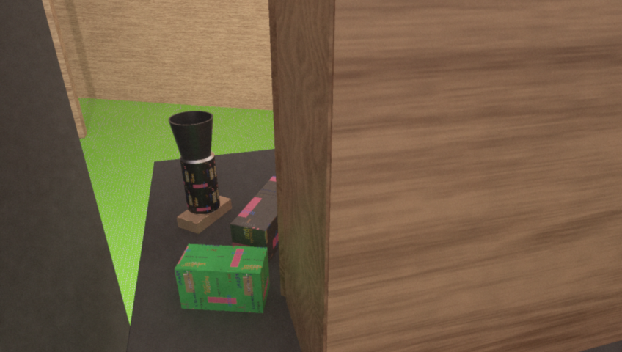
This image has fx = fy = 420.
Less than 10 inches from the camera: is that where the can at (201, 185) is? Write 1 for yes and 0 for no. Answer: 0
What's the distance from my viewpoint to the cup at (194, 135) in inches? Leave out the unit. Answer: 30.0
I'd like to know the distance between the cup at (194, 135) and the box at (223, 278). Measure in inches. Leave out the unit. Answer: 11.0
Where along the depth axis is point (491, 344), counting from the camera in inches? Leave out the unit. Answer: 20.5
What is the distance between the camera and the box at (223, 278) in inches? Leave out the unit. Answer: 24.5
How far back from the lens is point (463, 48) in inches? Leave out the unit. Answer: 13.0
